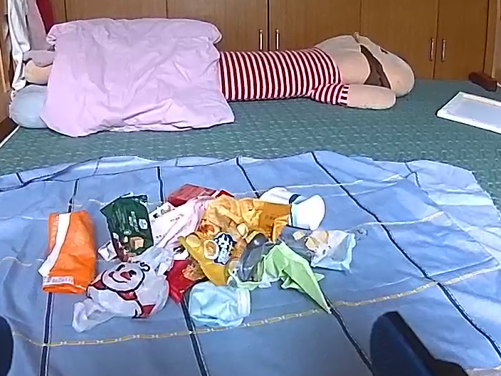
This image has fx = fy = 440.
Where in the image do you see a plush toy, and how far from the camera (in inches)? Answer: (320, 75), 50.5 in
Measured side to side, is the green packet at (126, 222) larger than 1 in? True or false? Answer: True.
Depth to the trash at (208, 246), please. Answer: Approximately 20.5 in.
